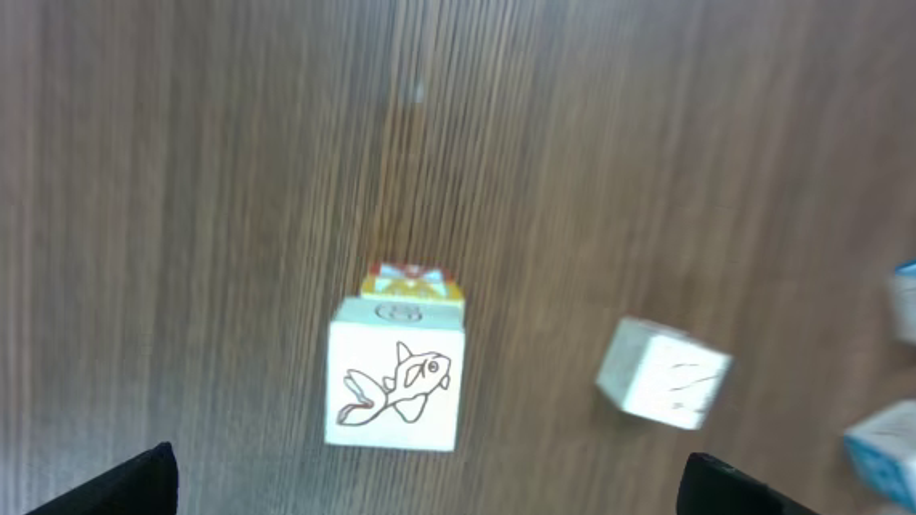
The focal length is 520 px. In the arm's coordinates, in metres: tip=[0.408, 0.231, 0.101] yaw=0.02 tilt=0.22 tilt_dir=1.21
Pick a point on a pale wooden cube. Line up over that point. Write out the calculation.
Pale wooden cube: pixel (663, 371)
Spot straight below the gripper: (418, 410)
Error right in the image ≈ 0.092 m
Error up in the image ≈ -0.016 m, after correcting for the viewing angle (in raw pixels, the point is above the landing spot)
Image right, in the arm's axes = (cos(yaw), sin(yaw)) = (cos(0.02), sin(0.02)) = (1.000, 0.020)
Image up, in the arm's axes = (-sin(yaw), cos(yaw)) = (-0.020, 1.000)
Move = error right * image right + error up * image up = 0.092 * (1.000, 0.020) + (-0.016) * (-0.020, 1.000) = (0.092, -0.014) m
Goal = tip + move = (0.408, 0.231) + (0.092, -0.014) = (0.500, 0.217) m
Length of the move = sqrt(0.092^2 + (-0.014)^2) = 0.093 m
Lined up already (within 0.02 m)? 0.093 >= 0.02, so no
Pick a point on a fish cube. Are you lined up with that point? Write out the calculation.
Fish cube: pixel (899, 440)
Spot straight below the gripper: (418, 410)
Error right in the image ≈ 0.199 m
Error up in the image ≈ -0.051 m
Image right, in the arm's axes = (cos(yaw), sin(yaw)) = (cos(0.02), sin(0.02)) = (1.000, 0.020)
Image up, in the arm's axes = (-sin(yaw), cos(yaw)) = (-0.020, 1.000)
Move = error right * image right + error up * image up = 0.199 * (1.000, 0.020) + (-0.051) * (-0.020, 1.000) = (0.200, -0.047) m
Goal = tip + move = (0.408, 0.231) + (0.200, -0.047) = (0.608, 0.184) m
Length of the move = sqrt(0.200^2 + (-0.047)^2) = 0.205 m
Lined up (within 0.02 m)? 0.205 >= 0.02, so no
